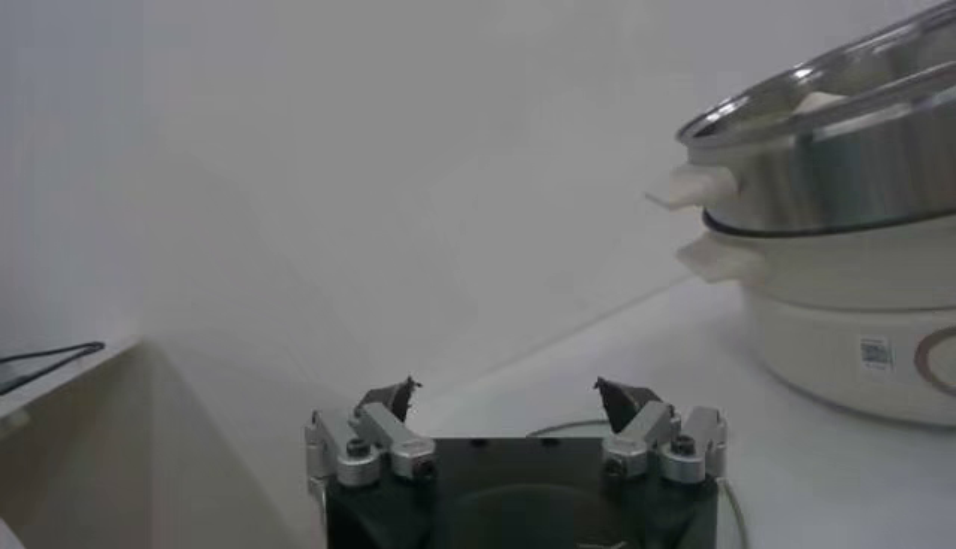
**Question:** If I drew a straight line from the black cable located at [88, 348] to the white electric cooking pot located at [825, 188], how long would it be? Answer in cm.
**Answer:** About 77.8 centimetres.

